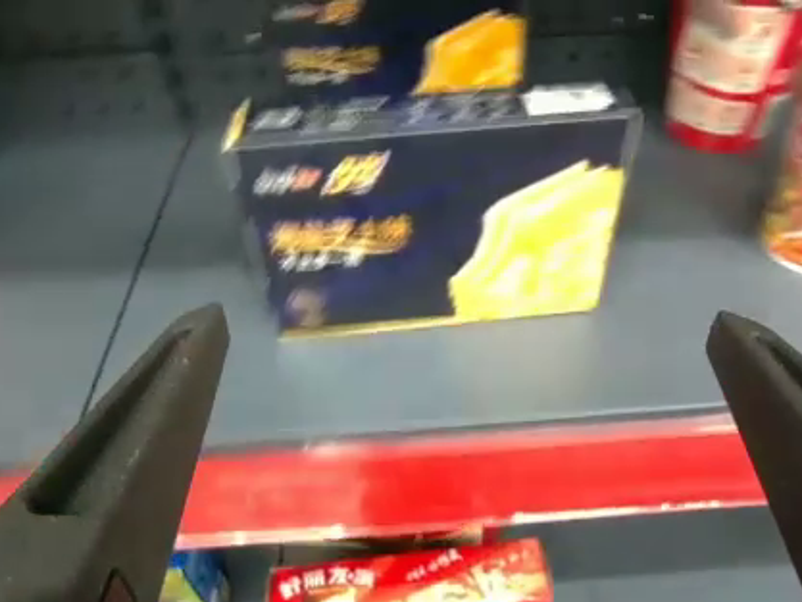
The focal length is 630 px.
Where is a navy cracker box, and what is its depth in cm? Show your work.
Location: (427, 202)
Edges: (247, 221), (619, 199)
Size in pixels = sqrt((619 - 247)^2 + (221 - 199)^2) = 373 px
Actual size ≈ 16.9 cm
Depth = focal length * actual size / size in pixels = 630 * 16.9 / 373 = 28.5 cm
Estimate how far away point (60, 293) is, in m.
0.348
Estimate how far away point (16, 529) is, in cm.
7.2
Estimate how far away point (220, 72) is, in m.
0.450
